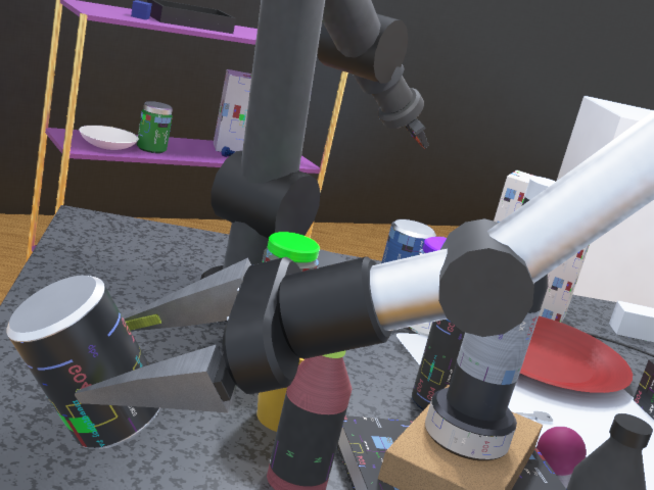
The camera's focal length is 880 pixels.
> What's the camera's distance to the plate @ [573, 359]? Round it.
about 1.25 m
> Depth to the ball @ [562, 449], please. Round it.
about 0.93 m
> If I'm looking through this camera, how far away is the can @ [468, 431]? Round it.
about 0.82 m
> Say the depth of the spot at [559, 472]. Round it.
about 0.93 m
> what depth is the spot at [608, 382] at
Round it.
about 1.18 m
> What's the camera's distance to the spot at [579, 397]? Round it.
about 1.15 m
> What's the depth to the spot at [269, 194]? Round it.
about 1.07 m
